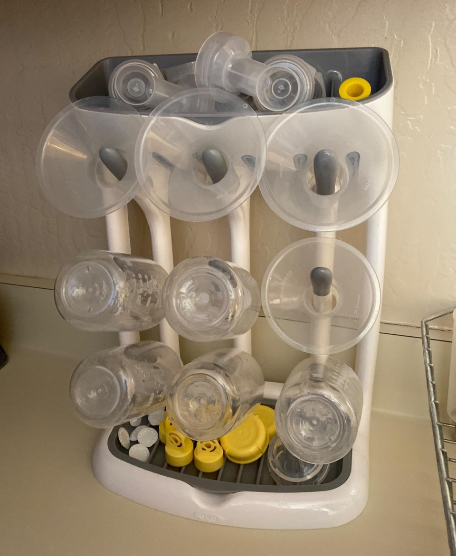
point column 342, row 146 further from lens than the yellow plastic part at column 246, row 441 no
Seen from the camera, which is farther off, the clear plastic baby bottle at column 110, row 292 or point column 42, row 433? point column 42, row 433
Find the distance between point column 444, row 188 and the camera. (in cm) 58.0 centimeters
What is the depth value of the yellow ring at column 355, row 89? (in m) 0.529 meters
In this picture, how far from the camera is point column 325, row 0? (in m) 0.554 meters
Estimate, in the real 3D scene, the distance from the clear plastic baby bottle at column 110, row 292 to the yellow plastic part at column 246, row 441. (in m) 0.158 meters
